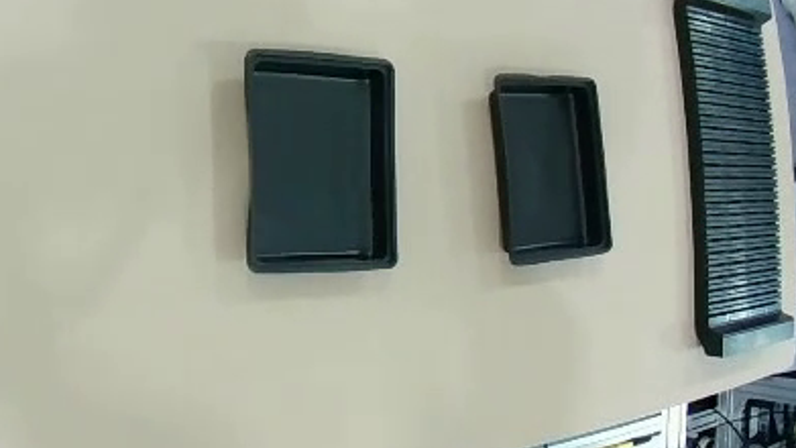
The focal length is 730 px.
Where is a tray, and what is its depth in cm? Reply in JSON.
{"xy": [320, 110], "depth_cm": 65.6}
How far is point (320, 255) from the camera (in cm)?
65.9
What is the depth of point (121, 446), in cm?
59.9
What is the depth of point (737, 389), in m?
1.915
